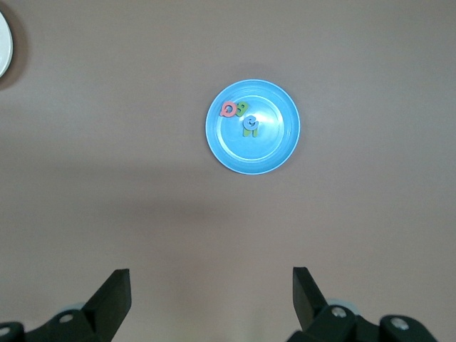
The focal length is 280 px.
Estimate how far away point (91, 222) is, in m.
0.639
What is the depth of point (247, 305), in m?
0.650
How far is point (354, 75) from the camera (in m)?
0.579
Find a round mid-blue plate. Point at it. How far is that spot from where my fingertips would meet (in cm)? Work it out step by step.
Where the fingertips would meet: at (211, 272), depth ≈ 16.4 cm
Round mid-blue plate: at (252, 137), depth ≈ 59.6 cm
Forward = object depth − fingertip depth = 59.6 − 16.4 = 43.2 cm
Right of the fingertips ≈ 6.0 cm
Down from the fingertips ≈ -13.5 cm
Distance = √(forward² + right² + down²) = √(43.2² + 6.0² + (-13.5)²) = 45.7 cm
